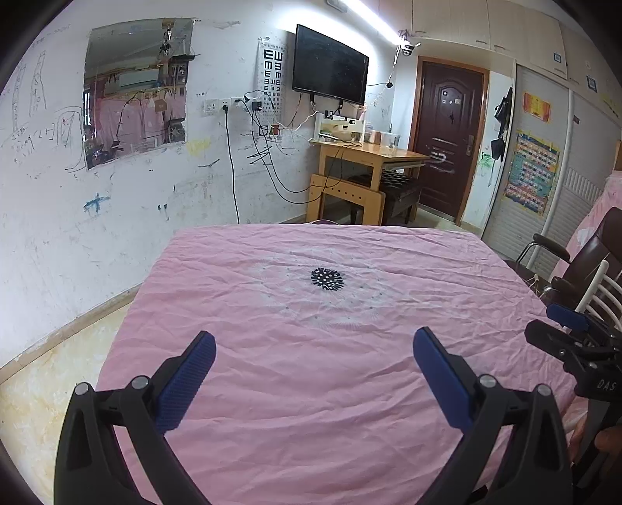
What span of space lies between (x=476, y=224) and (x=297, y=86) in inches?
97.11

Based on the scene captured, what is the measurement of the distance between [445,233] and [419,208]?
2.72m

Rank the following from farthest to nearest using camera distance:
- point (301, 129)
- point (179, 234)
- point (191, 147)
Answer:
1. point (301, 129)
2. point (191, 147)
3. point (179, 234)

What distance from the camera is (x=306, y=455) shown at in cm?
11.6

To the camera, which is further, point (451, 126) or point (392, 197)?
point (451, 126)

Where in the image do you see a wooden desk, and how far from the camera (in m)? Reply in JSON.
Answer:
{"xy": [377, 175], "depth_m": 1.543}

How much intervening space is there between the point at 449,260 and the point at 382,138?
2.15 meters

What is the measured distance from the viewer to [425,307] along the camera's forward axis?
0.24 meters

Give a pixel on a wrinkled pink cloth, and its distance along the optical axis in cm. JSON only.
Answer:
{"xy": [319, 369], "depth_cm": 17.5}

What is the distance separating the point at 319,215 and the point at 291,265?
1.78 m

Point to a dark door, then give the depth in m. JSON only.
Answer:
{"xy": [447, 136], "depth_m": 2.211}

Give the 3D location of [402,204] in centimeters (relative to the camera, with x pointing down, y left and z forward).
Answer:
(-50.2, -72.9, 181.2)

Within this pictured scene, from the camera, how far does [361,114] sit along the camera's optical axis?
2.01m

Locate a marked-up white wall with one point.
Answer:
(58, 218)

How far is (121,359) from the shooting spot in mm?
149

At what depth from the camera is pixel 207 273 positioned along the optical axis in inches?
10.37

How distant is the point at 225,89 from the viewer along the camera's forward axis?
1.03 metres

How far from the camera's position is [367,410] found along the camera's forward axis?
14.5 centimetres

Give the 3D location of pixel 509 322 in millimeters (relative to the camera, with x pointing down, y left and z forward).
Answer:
(73, -252, 223)

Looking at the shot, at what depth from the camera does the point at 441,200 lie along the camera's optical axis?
8.599ft

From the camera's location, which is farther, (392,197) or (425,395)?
(392,197)
